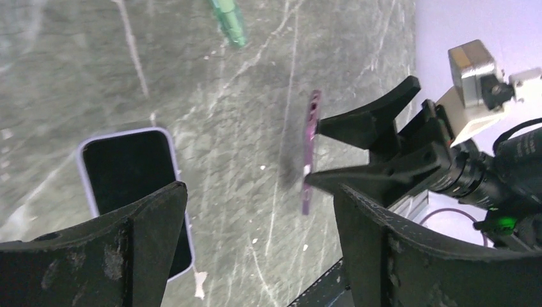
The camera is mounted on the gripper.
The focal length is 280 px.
Say the depth of the spot at pixel (216,164).
A: 31cm
B: 58cm
A: 31cm

What's the range from the camera to the spot at pixel (110,139)?
A: 23cm
B: 12cm
C: 41cm
D: 73cm
A: 23cm

What's the 3D distance the spot at pixel (110,139) to the spot at pixel (20,105)?
A: 2cm
B: 4cm
C: 6cm
C: 6cm

What's the depth of the spot at pixel (145,167) in this frame?
A: 25cm
B: 44cm
A: 25cm

